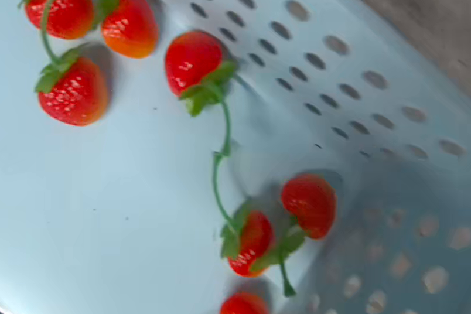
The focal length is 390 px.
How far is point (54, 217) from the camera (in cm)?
17.1
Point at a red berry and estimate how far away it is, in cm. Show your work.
Position in the image: (129, 28)
Edge pixels: (117, 52), (149, 4)
Size in pixels = sqrt((149 - 117)^2 + (52 - 4)^2) = 58 px
Actual size ≈ 2.3 cm
Depth = focal length * actual size / size in pixels = 390 * 2.3 / 58 = 15.5 cm
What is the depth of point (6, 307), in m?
0.17
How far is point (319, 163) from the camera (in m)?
0.18
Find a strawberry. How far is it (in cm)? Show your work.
Position in the image: (309, 200)
Edge pixels: (292, 178), (331, 225)
Size in pixels = sqrt((331 - 292)^2 + (225 - 178)^2) = 61 px
Actual size ≈ 2.5 cm
Depth = focal length * actual size / size in pixels = 390 * 2.5 / 61 = 16.0 cm
